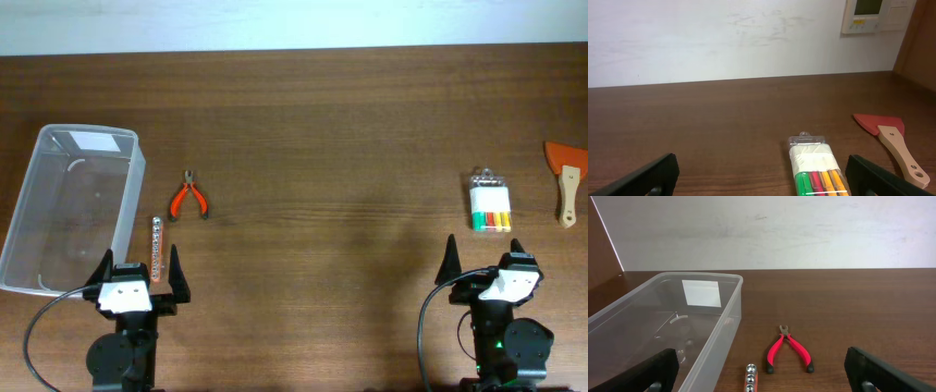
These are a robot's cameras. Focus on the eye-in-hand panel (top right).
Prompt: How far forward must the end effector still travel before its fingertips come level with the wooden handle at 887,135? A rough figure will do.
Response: approx. 201 millimetres

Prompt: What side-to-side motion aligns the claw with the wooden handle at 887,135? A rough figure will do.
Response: 239 millimetres right

